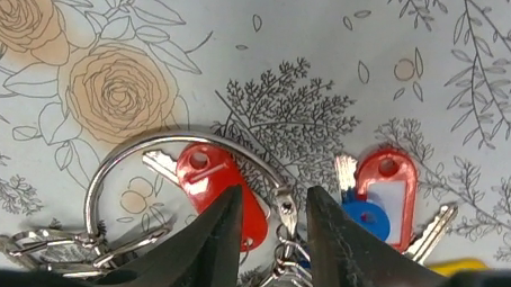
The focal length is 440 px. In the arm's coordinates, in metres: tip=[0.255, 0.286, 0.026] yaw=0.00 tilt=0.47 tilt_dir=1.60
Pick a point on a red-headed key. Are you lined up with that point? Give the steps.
Red-headed key: at (208, 180)
Where the gripper would land: (276, 169)
Error right in the image ~ -0.025 m
Error up in the image ~ -0.004 m
Image right, in the arm's axes = (cos(yaw), sin(yaw)) = (cos(0.00), sin(0.00)) = (1.000, 0.000)
Image up, in the arm's axes = (-sin(yaw), cos(yaw)) = (0.000, 1.000)
Move = error right * image right + error up * image up = -0.025 * (1.000, 0.000) + (-0.004) * (0.000, 1.000) = (-0.025, -0.004) m
Target = tip + move = (0.255, 0.286) + (-0.025, -0.004) = (0.230, 0.282) m
Distance to move = sqrt((-0.025)**2 + (-0.004)**2) = 0.025 m
Lined up (within 0.02 m)? 0.025 >= 0.02, so no
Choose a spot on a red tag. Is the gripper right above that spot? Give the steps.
Red tag: at (386, 189)
Where the gripper would land: (276, 169)
Error right in the image ~ 0.042 m
Error up in the image ~ -0.009 m
Image right, in the arm's axes = (cos(yaw), sin(yaw)) = (cos(0.00), sin(0.00)) = (1.000, 0.000)
Image up, in the arm's axes = (-sin(yaw), cos(yaw)) = (0.000, 1.000)
Move = error right * image right + error up * image up = 0.042 * (1.000, 0.000) + (-0.009) * (0.000, 1.000) = (0.042, -0.009) m
Target = tip + move = (0.255, 0.286) + (0.042, -0.009) = (0.297, 0.277) m
Distance to move = sqrt(0.042**2 + (-0.009)**2) = 0.043 m
Lined up (within 0.02 m)? 0.043 >= 0.02, so no
